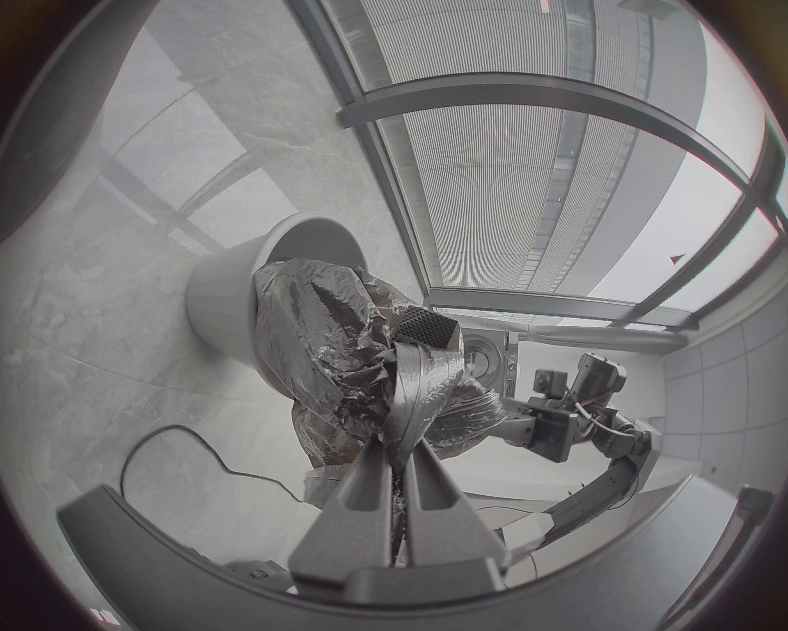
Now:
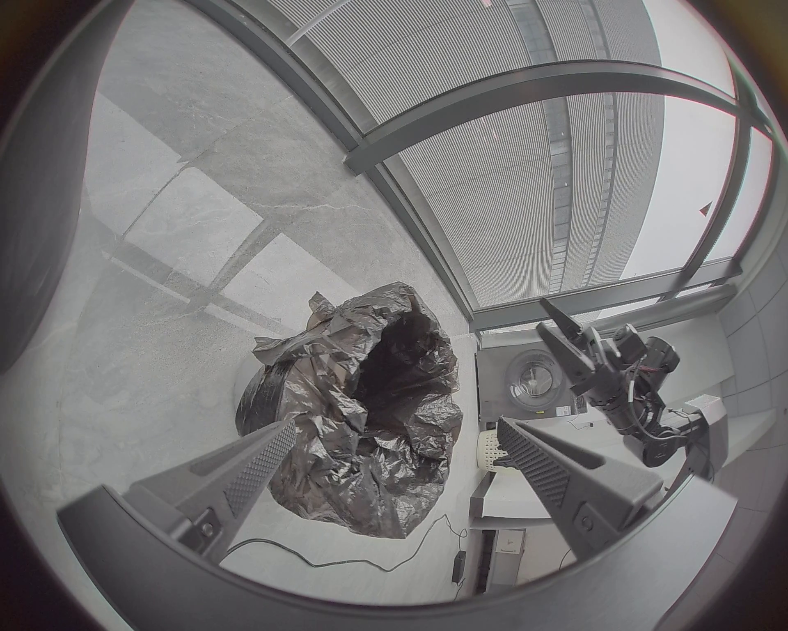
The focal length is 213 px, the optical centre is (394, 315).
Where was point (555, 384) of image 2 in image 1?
[491, 370]
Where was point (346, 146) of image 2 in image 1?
[343, 98]
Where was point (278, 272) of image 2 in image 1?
[249, 195]
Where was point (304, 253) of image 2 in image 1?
[276, 184]
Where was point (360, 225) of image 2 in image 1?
[336, 174]
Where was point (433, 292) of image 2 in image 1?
[394, 256]
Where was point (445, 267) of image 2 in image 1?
[411, 236]
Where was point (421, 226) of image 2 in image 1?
[397, 192]
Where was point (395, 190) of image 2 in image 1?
[379, 151]
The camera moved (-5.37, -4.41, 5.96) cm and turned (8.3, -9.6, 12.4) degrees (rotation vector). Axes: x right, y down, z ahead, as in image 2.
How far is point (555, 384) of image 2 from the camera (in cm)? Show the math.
In image 1: (491, 370)
Lens distortion: too large to triangulate
Depth ≈ 119.3 cm
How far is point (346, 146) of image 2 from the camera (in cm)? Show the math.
In image 1: (343, 98)
Lens distortion: too large to triangulate
Depth ≈ 53.1 cm
